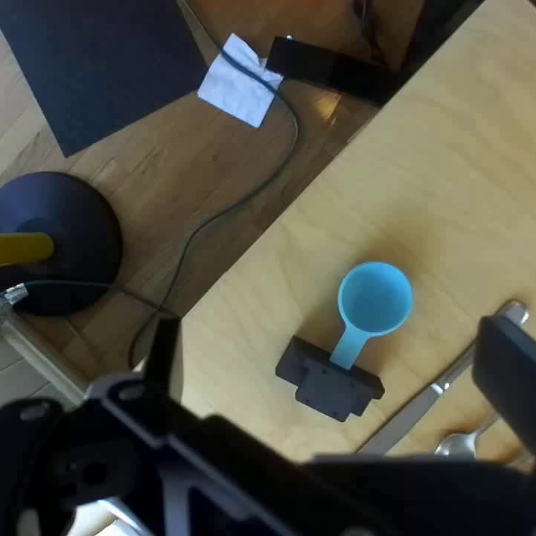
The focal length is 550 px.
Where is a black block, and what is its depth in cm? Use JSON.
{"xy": [336, 391], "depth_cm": 51.8}
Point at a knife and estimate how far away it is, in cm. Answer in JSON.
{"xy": [399, 425], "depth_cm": 56.3}
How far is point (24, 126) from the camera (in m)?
1.321
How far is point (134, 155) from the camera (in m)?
1.322
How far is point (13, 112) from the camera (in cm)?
132.0
